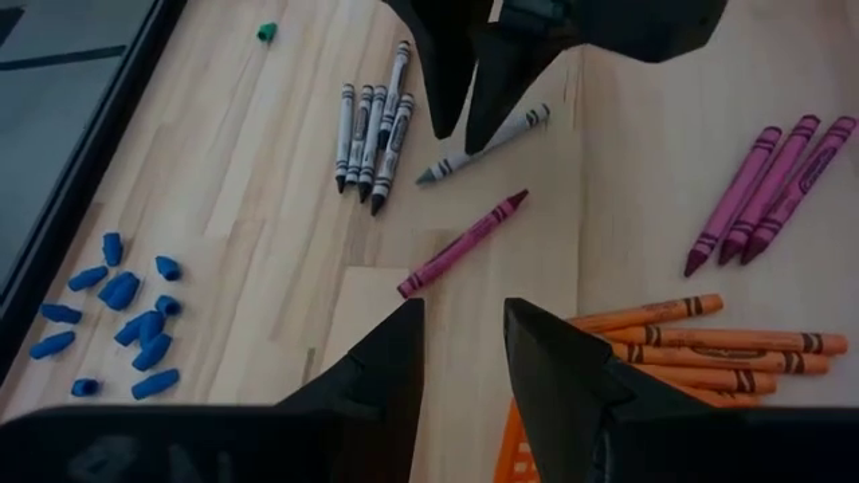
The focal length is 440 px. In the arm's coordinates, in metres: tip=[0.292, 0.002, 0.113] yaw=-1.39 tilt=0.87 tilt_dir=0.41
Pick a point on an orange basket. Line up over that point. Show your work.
Orange basket: pixel (517, 448)
Spot straight below the gripper: (518, 395)
Gap right in the picture: about -0.003 m
Gap up in the picture: about -0.024 m
Picture right, in the arm's axes = (cos(yaw), sin(yaw)) = (cos(-1.39), sin(-1.39)) = (0.180, -0.984)
Picture up, in the arm's axes = (-sin(yaw), cos(yaw)) = (0.984, 0.180)
Move = gap right * picture right + gap up * picture up = -0.003 * (0.180, -0.984) + (-0.024) * (0.984, 0.180) = (-0.024, -0.001) m
New position = tip + move = (0.292, 0.002) + (-0.024, -0.001) = (0.268, 0.001) m
Distance to move = sqrt((-0.024)^2 + (-0.001)^2) = 0.024 m
Lined up already (within 0.02 m)? 0.024 >= 0.02, so no
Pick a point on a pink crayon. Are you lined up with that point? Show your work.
Pink crayon: pixel (741, 230)
Spot straight below the gripper: (518, 395)
Gap right in the picture: about 0.112 m
Gap up in the picture: about 0.068 m
Picture right, in the arm's axes = (cos(yaw), sin(yaw)) = (cos(-1.39), sin(-1.39)) = (0.180, -0.984)
Picture up, in the arm's axes = (-sin(yaw), cos(yaw)) = (0.984, 0.180)
Move = gap right * picture right + gap up * picture up = 0.112 * (0.180, -0.984) + 0.068 * (0.984, 0.180) = (0.087, -0.098) m
New position = tip + move = (0.292, 0.002) + (0.087, -0.098) = (0.379, -0.096) m
Distance to move = sqrt(0.087^2 + (-0.098)^2) = 0.131 m
Lined up (within 0.02 m)? 0.131 >= 0.02, so no
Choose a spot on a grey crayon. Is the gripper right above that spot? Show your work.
Grey crayon: pixel (520, 122)
Spot straight below the gripper: (518, 395)
Gap right in the picture: about 0.017 m
Gap up in the picture: about 0.158 m
Picture right, in the arm's axes = (cos(yaw), sin(yaw)) = (cos(-1.39), sin(-1.39)) = (0.180, -0.984)
Picture up, in the arm's axes = (-sin(yaw), cos(yaw)) = (0.984, 0.180)
Move = gap right * picture right + gap up * picture up = 0.017 * (0.180, -0.984) + 0.158 * (0.984, 0.180) = (0.159, 0.012) m
New position = tip + move = (0.292, 0.002) + (0.159, 0.012) = (0.451, 0.014) m
Distance to move = sqrt(0.159^2 + 0.012^2) = 0.159 m
Lined up (within 0.02 m)? 0.159 >= 0.02, so no
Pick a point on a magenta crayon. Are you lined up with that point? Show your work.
Magenta crayon: pixel (487, 223)
Spot straight below the gripper: (518, 395)
Gap right in the picture: about -0.008 m
Gap up in the picture: about 0.091 m
Picture right, in the arm's axes = (cos(yaw), sin(yaw)) = (cos(-1.39), sin(-1.39)) = (0.180, -0.984)
Picture up, in the arm's axes = (-sin(yaw), cos(yaw)) = (0.984, 0.180)
Move = gap right * picture right + gap up * picture up = -0.008 * (0.180, -0.984) + 0.091 * (0.984, 0.180) = (0.088, 0.024) m
New position = tip + move = (0.292, 0.002) + (0.088, 0.024) = (0.380, 0.026) m
Distance to move = sqrt(0.088^2 + 0.024^2) = 0.091 m
Lined up (within 0.02 m)? 0.091 >= 0.02, so no
